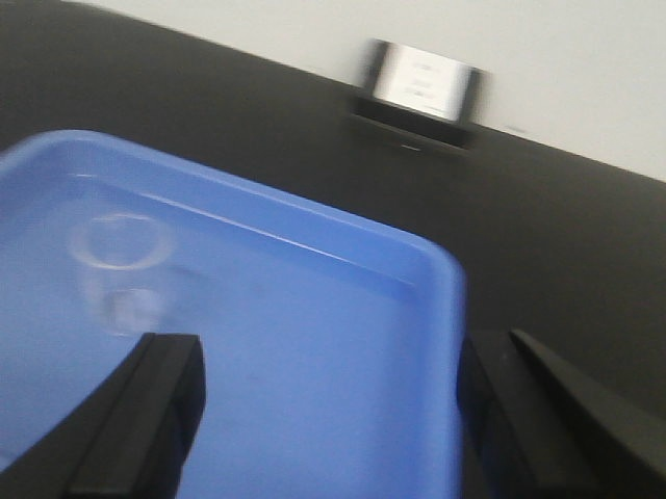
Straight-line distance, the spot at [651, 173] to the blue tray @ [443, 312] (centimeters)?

47.9 cm

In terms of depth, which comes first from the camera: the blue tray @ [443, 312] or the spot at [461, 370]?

the spot at [461, 370]

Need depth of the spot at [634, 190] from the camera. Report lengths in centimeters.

65.1 cm

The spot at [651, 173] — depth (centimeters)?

67.1 cm

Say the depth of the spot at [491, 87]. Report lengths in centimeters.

66.1 cm

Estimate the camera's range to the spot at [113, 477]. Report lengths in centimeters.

7.1 cm

